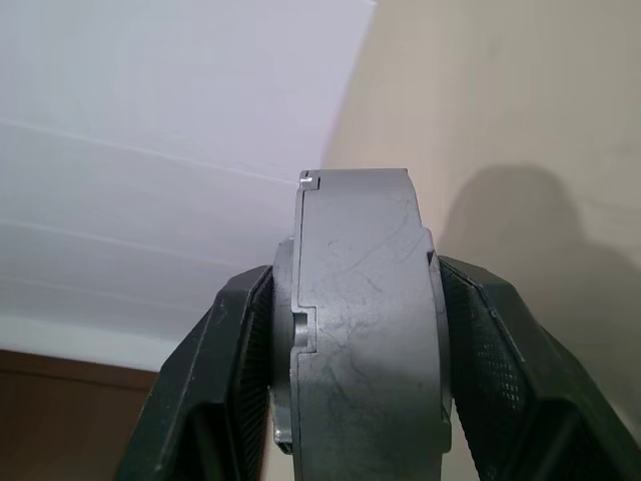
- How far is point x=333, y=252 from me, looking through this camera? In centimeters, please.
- about 8.0 cm
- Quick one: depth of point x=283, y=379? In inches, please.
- about 3.0 in
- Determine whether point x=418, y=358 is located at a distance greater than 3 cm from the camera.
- yes
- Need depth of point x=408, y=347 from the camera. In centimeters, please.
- about 7.1 cm
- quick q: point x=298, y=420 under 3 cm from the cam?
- no
